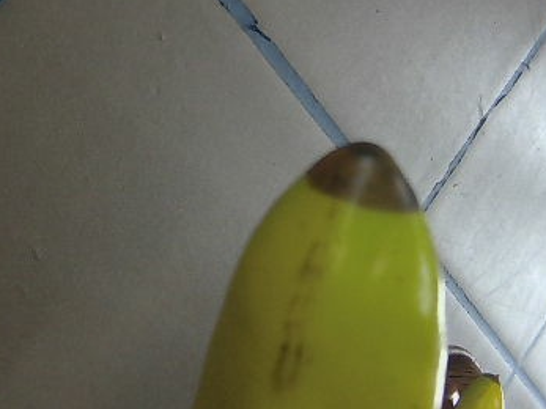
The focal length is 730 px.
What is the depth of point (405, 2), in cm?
48.7
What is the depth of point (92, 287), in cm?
39.3
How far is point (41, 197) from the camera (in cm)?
35.3
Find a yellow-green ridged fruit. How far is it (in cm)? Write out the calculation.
Position in the image: (323, 381)
Edge pixels: (226, 297), (444, 354)
Apparent span = sqrt((444 - 226)^2 + (354 - 297)^2) = 225 px
Actual span: about 5.7 cm
Distance from the camera = focal length * actual span / apparent span = 730 * 5.7 / 225 = 18.5 cm
